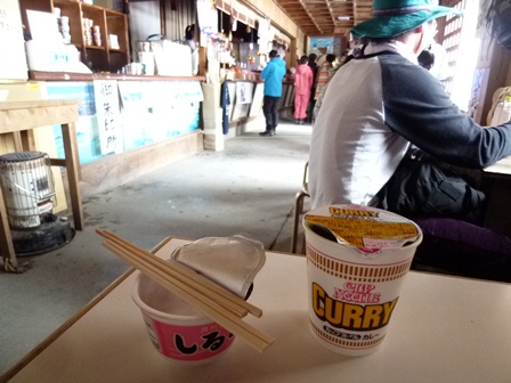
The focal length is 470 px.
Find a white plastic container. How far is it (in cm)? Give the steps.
Position in the image: (178, 325)
Edges: (132, 287), (217, 357)
Span in pixels = √((217 - 132)² + (357 - 287)²) = 110 px
Real span ≈ 8.5 cm
Distance = focal length × real span / span in pixels = 470 × 8.5 / 110 = 36.3 cm
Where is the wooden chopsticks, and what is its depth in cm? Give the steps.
Position in the image: (192, 288)
Edges: (98, 229), (274, 341)
Span in pixels = √((274 - 98)² + (341 - 229)²) = 209 px
Real span ≈ 16.5 cm
Distance = focal length × real span / span in pixels = 470 × 16.5 / 209 = 37.1 cm
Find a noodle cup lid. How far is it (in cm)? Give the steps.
Position in the image: (363, 227)
Edges: (303, 218), (421, 236)
Span in pixels = √((421 - 303)² + (236 - 218)²) = 119 px
Real span ≈ 9.8 cm
Distance = focal length × real span / span in pixels = 470 × 9.8 / 119 = 38.7 cm
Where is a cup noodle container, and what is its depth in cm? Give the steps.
Position in the image: (356, 274)
Edges: (343, 353), (366, 206)
Span in pixels = √((366 - 343)² + (353 - 206)²) = 149 px
Real span ≈ 11.9 cm
Distance = focal length × real span / span in pixels = 470 × 11.9 / 149 = 37.5 cm
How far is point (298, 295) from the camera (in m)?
0.483
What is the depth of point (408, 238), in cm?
36.8
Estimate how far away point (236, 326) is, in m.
0.347
